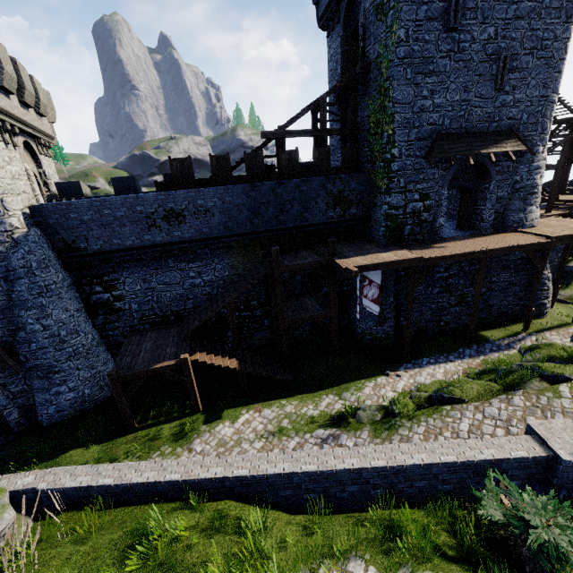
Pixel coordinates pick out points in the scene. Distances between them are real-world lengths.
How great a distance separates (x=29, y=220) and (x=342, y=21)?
20914mm

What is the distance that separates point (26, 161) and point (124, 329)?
10498 millimetres

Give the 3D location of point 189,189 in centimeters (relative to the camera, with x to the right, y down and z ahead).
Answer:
(-516, -516, 1522)

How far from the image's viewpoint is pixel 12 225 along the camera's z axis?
1215 cm

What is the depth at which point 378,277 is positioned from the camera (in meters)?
14.5

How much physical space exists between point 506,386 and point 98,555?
13.5 metres

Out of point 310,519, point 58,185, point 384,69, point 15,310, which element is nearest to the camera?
point 310,519

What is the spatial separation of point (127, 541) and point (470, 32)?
2213 centimetres

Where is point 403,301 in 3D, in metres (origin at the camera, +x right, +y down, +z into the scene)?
(7.03, 0.89, 17.23)

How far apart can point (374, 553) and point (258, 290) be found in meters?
14.5

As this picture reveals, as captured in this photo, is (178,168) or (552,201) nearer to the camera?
(178,168)

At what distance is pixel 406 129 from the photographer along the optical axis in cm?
1470

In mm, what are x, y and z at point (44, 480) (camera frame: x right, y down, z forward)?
(-5468, 4377, 6469)

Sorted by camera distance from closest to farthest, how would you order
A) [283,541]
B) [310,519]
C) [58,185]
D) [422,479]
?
1. [283,541]
2. [310,519]
3. [422,479]
4. [58,185]

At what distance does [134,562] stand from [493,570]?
585 cm

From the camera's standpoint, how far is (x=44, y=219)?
13.7 m

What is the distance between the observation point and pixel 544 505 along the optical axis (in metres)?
4.66

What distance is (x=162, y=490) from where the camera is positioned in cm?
634

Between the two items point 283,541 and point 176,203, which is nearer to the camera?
point 283,541

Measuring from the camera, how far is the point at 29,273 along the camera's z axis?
12.7 metres

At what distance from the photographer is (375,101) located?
51.0 feet

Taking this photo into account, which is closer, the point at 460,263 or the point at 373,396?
the point at 373,396

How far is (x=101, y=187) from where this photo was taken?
218ft
